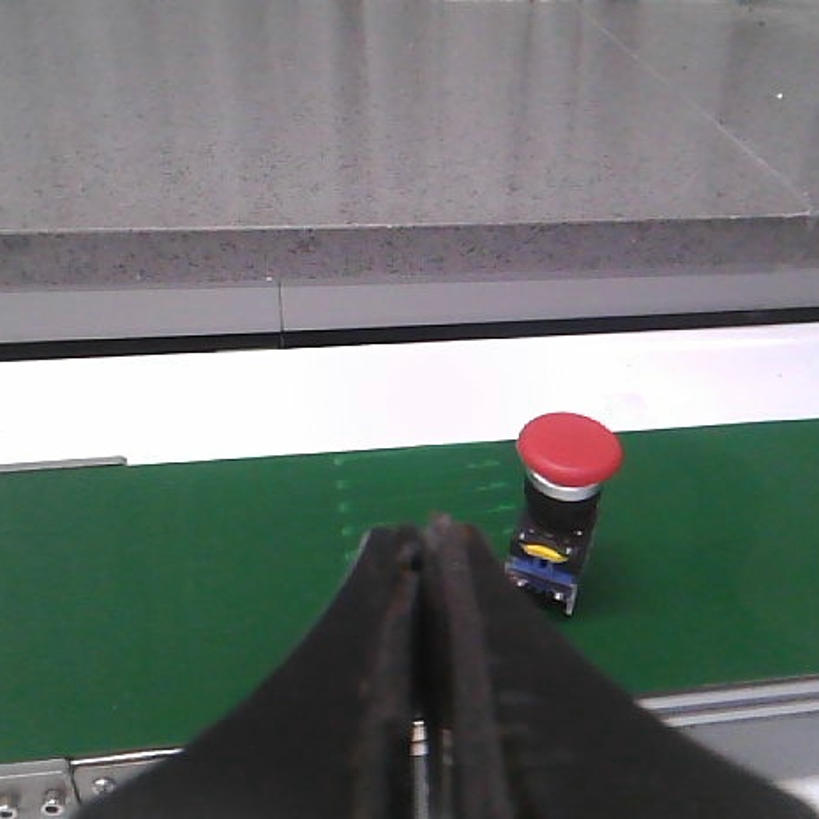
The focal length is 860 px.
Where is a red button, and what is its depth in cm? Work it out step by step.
Location: (574, 450)
Edge pixels: (518, 450), (620, 450)
Apparent span = 620 - 518 = 102 px
Real span ≈ 3.7 cm
Depth = focal length × real span / apparent span = 860 × 3.7 / 102 = 31.2 cm
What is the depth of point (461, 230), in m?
0.576
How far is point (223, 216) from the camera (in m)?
0.567
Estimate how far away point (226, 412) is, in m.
0.557
